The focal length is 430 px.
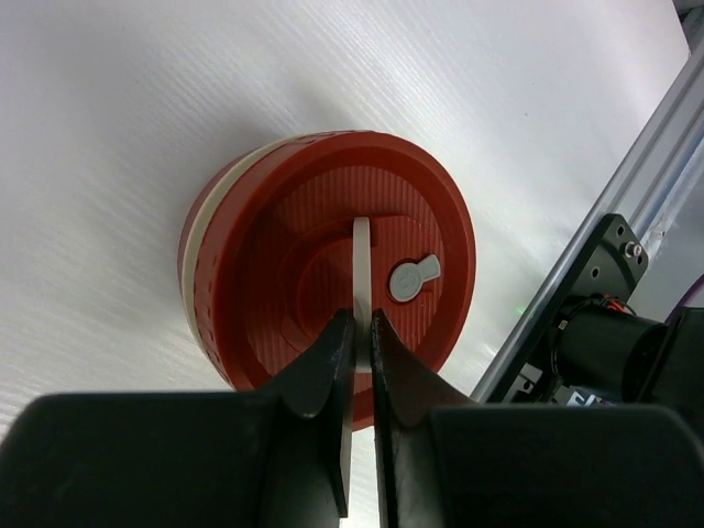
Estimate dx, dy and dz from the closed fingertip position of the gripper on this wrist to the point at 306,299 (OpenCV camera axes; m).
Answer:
(-0.019, -0.007, 0.001)

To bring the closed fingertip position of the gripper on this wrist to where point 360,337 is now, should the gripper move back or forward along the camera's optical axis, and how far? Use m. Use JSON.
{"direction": "back", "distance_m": 0.034}

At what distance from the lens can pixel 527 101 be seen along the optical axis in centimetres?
27.5

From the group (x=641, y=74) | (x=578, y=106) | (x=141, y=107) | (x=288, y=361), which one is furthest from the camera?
(x=641, y=74)

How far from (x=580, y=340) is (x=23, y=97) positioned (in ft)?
1.075

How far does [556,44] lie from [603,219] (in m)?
0.134

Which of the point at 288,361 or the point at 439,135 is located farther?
the point at 439,135

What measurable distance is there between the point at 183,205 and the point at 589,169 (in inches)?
11.12

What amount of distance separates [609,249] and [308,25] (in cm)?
27.1

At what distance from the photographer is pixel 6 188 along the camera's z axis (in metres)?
0.159

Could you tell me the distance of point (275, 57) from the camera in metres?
0.196

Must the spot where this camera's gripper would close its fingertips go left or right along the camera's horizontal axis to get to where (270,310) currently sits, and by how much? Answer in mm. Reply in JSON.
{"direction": "left", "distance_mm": 31}

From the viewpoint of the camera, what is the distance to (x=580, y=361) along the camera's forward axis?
0.290 metres

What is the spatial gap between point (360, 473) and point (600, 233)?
0.245 m

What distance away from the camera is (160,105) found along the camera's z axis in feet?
0.584

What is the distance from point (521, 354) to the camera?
307 mm

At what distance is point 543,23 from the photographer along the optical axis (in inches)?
10.62

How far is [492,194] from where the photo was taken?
27.5 cm

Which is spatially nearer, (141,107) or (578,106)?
(141,107)

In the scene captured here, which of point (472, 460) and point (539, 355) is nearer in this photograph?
point (472, 460)

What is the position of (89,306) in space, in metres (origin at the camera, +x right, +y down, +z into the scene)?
(-0.113, 0.018, 0.179)

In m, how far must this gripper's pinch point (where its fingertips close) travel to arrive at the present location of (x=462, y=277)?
0.059

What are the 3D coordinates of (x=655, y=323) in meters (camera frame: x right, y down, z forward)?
(0.187, 0.037, 0.267)

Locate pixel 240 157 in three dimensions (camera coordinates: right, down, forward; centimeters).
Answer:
(-5.2, -4.8, 19.1)

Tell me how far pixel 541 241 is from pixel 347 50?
0.189 metres

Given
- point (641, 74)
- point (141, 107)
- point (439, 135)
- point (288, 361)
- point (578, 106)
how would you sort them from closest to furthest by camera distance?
point (288, 361) → point (141, 107) → point (439, 135) → point (578, 106) → point (641, 74)

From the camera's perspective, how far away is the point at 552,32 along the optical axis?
0.900ft
